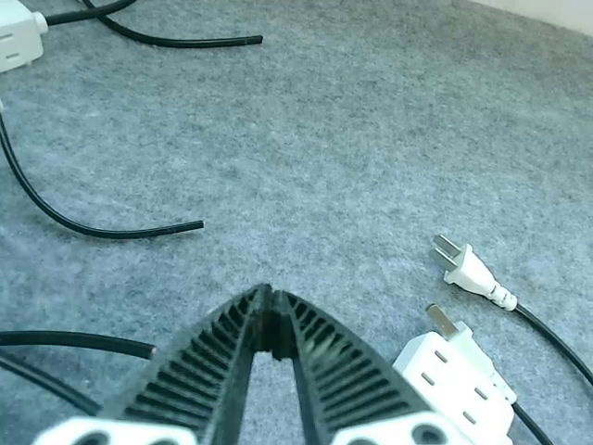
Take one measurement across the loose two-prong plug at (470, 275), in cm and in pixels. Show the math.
Actual size: about 1.8 cm
Endpoints: (458, 287), (484, 264)
Apparent size = sqrt((484 - 458)^2 + (287 - 264)^2) = 35 px
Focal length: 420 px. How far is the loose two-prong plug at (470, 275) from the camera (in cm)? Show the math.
Distance from the camera = focal length * actual size / apparent size = 420 * 1.8 / 35 = 21.6 cm
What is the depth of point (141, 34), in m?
0.268
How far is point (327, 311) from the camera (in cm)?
20.1
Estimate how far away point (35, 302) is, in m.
0.170
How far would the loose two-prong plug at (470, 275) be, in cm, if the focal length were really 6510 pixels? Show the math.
Distance from the camera = focal length * actual size / apparent size = 6510 * 1.8 / 35 = 334.8 cm
